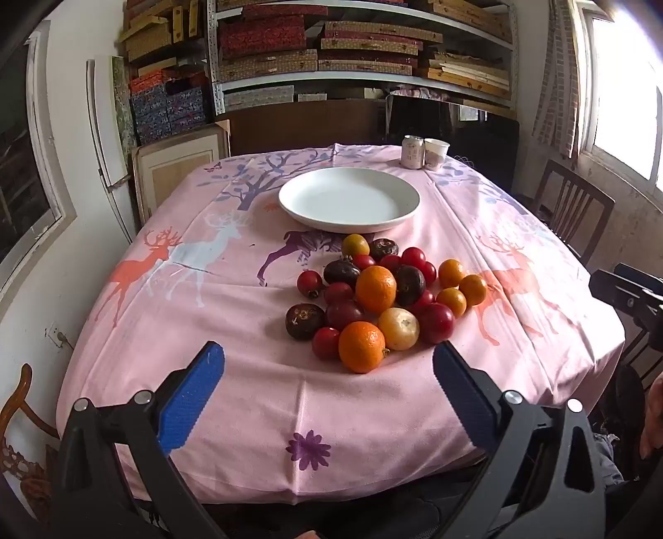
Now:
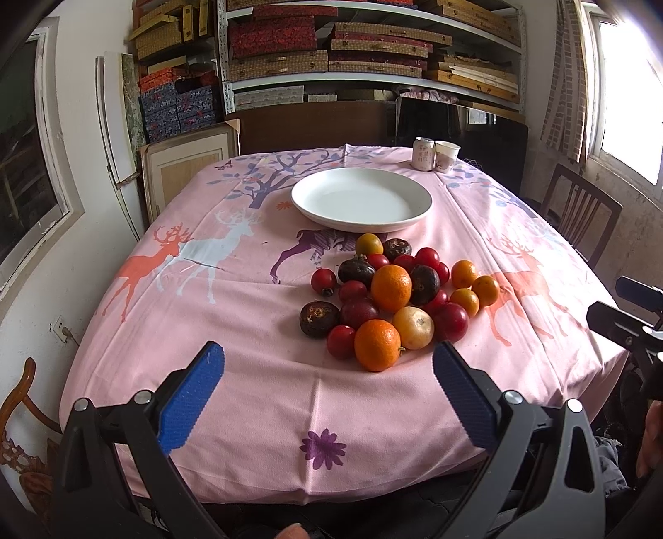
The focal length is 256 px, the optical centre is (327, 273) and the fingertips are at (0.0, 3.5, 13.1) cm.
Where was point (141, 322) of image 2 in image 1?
[131, 327]
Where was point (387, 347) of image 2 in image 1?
[371, 349]
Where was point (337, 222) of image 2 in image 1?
[324, 222]
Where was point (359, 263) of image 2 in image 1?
[344, 265]
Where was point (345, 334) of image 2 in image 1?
[329, 336]
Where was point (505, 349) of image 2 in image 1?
[493, 348]
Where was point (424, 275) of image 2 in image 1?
[409, 275]
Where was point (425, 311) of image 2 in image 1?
[411, 311]
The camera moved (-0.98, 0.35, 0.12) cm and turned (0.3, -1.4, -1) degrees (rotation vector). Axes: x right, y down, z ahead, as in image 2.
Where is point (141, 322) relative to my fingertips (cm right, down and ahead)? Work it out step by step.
Same point in image 1: (131, 327)
Lens distortion: too large to triangulate
Estimated depth: about 24.9 cm
Right of the camera: about -23.0 cm
Down from the camera: about 6.1 cm
From the fingertips = (right, down, depth) - fingertips = (-23.0, 6.1, 24.9) - (0.0, 3.5, 13.1) = (-23.0, 2.6, 11.8) cm
Between the fingers? no
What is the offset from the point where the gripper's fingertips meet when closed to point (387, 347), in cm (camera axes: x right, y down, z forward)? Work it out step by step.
Same point in image 1: (371, 349)
Lens distortion: too large to triangulate
Estimated depth: about 19.9 cm
Right of the camera: about 4.9 cm
Down from the camera: about 6.1 cm
From the fingertips = (right, down, depth) - fingertips = (4.9, 6.1, 19.9) - (0.0, 3.5, 13.1) = (4.9, 2.6, 6.8) cm
Between the fingers? no
